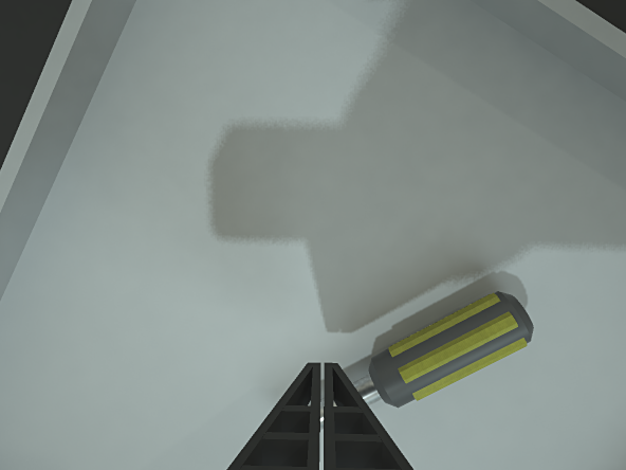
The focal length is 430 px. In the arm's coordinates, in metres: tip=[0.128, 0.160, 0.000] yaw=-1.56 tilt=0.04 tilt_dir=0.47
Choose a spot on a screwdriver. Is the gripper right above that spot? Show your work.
Screwdriver: pixel (446, 351)
Spot straight below the gripper: (324, 344)
Gap right in the picture ≈ 0.039 m
Gap up in the picture ≈ 0.007 m
Picture right, in the arm's axes = (cos(yaw), sin(yaw)) = (cos(-1.56), sin(-1.56)) = (0.011, -1.000)
Picture up, in the arm's axes = (-sin(yaw), cos(yaw)) = (1.000, 0.011)
Move = gap right × picture right + gap up × picture up = 0.039 × (0.011, -1.000) + 0.007 × (1.000, 0.011) = (0.007, -0.039) m
Target = tip + move = (0.128, 0.160) + (0.007, -0.039) = (0.135, 0.121) m
Length of the move = √(0.007² + (-0.039)²) = 0.040 m
Lined up (within 0.02 m)? 0.040 ≥ 0.02, so no
